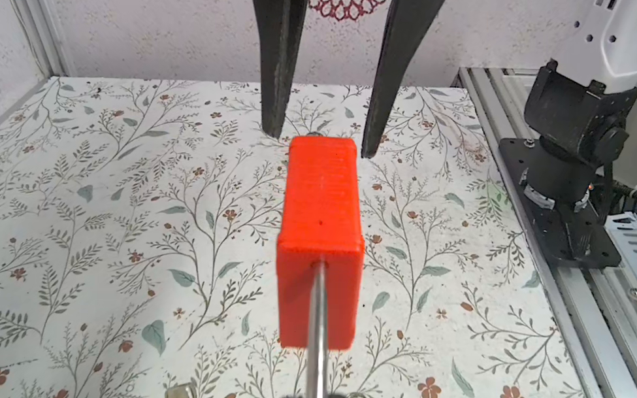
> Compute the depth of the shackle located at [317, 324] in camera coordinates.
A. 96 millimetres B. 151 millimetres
A
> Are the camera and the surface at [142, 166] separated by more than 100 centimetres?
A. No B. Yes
A
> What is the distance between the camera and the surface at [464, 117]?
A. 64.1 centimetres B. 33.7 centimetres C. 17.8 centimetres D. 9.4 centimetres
A
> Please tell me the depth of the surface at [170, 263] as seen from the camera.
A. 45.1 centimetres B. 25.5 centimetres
A
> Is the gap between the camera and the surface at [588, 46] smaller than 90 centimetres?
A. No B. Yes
B
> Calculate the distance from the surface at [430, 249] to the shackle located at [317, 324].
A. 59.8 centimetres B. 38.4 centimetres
B
